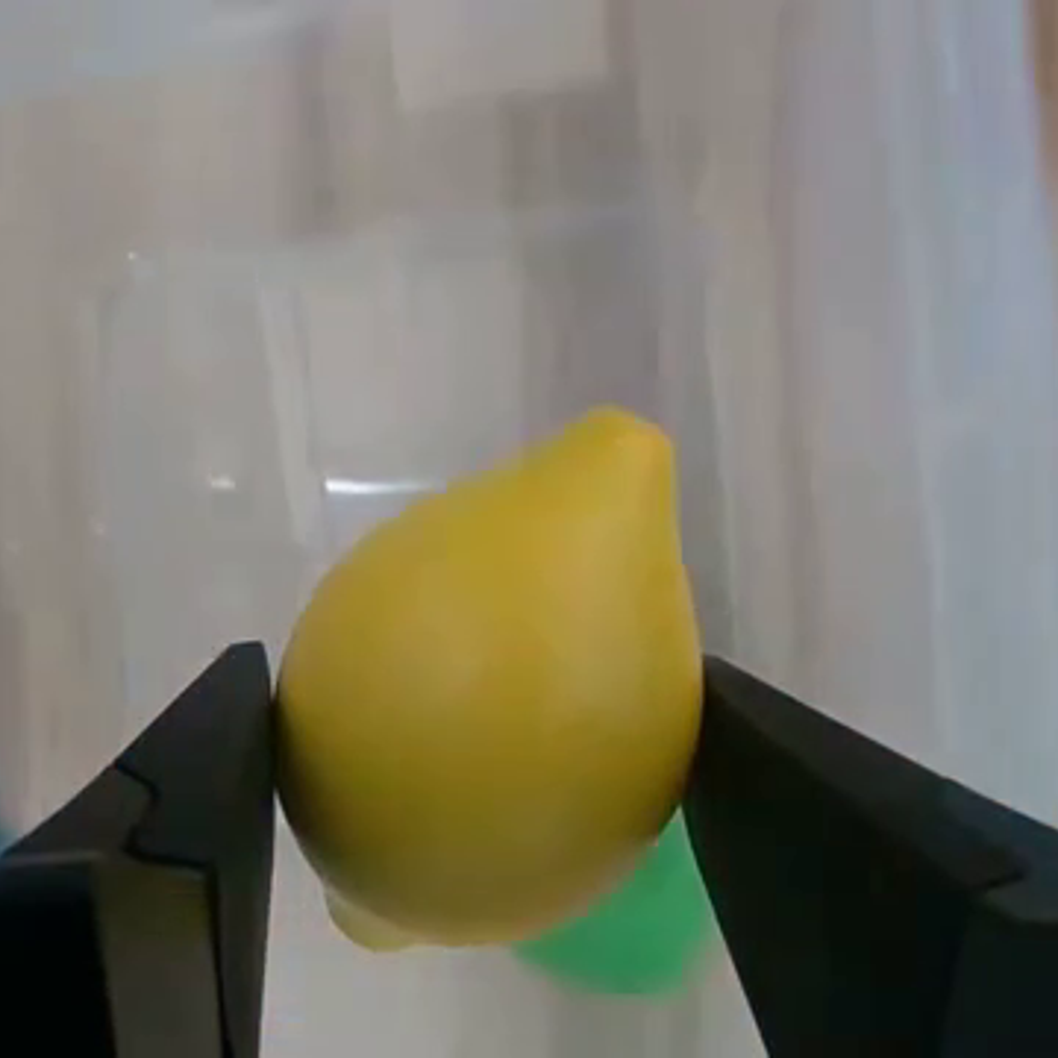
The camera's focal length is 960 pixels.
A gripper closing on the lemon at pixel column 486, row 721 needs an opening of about 41 millimetres.
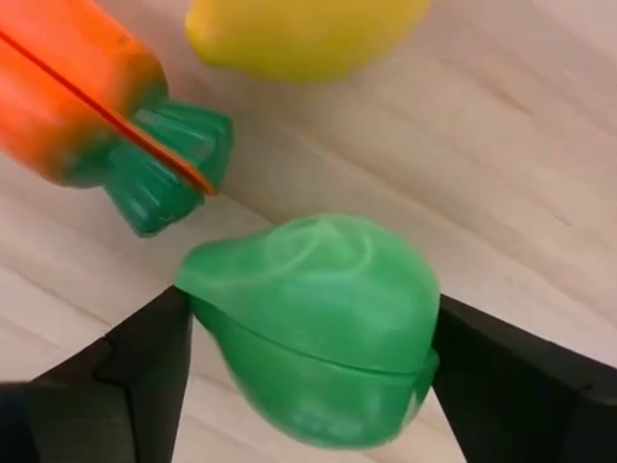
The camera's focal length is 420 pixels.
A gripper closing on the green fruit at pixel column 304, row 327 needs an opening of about 47 millimetres.
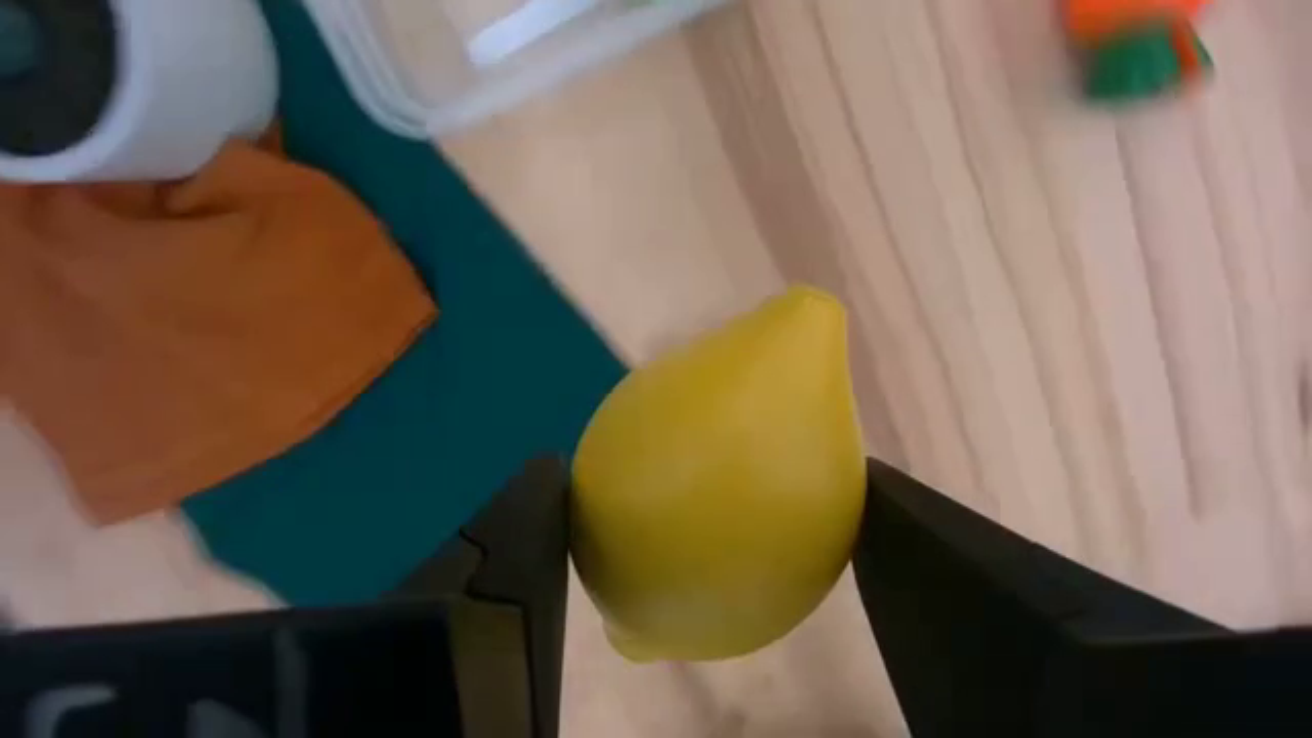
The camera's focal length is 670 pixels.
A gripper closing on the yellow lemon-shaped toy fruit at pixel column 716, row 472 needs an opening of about 41 millimetres.
